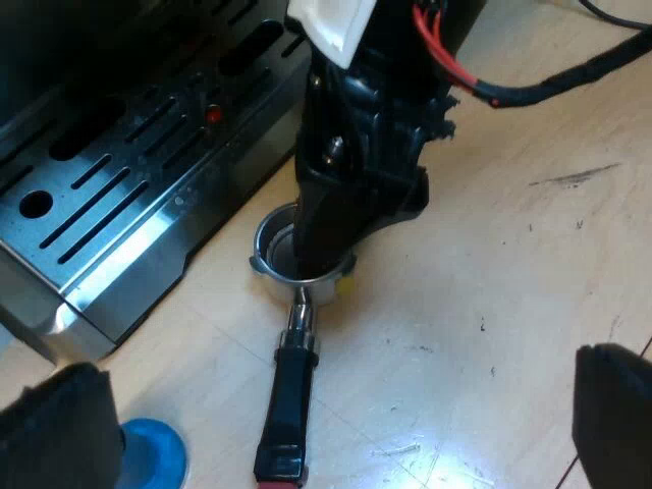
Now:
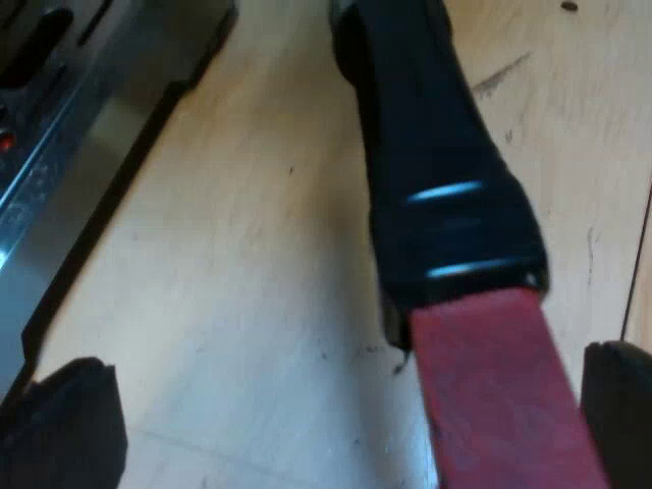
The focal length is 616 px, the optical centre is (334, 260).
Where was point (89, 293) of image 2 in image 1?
[232, 239]
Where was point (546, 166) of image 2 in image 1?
[600, 257]
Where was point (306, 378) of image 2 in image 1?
[370, 352]
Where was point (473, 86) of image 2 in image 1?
[565, 175]
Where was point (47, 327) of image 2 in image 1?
[197, 253]
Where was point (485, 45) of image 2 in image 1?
[586, 145]
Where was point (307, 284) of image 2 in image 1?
[390, 286]
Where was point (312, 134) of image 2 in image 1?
[428, 173]
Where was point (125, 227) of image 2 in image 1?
[270, 199]
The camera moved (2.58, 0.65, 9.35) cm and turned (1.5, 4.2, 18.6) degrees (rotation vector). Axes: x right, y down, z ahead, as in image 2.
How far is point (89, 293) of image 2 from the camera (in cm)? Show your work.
Same point in image 1: (232, 239)
Lens distortion: small
Corrected for the turn = (232, 239) rotated by (-1.5, -4.2, -18.6) degrees = (187, 296)
Parallax in x = 187 - 89 = 98 px
Pixels from centre = 187 - 334 = -147 px
Depth = (focal length * move right - pixels from centre * move ahead) / parallax = (616 * 2.58 - (-147) * 9.35) / 98 = (1589.28 - (-1374.45)) / 98 = 2963.73 / 98 = 30.2 cm
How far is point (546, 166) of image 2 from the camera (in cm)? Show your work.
Same point in image 1: (600, 257)
Lens distortion: small
Corrected for the turn = (600, 257) rotated by (-1.5, -4.2, -18.6) degrees = (537, 198)
Parallax in y = 198 - 166 = 32 px
Pixels from centre = 198 - 260 = -62 px
Depth = (focal length * move down - pixels from centre * move ahead) / parallax = (616 * 0.65 - (-62) * 9.35) / 32 = (400.4 - (-579.7)) / 32 = 980.1 / 32 = 30.6 cm
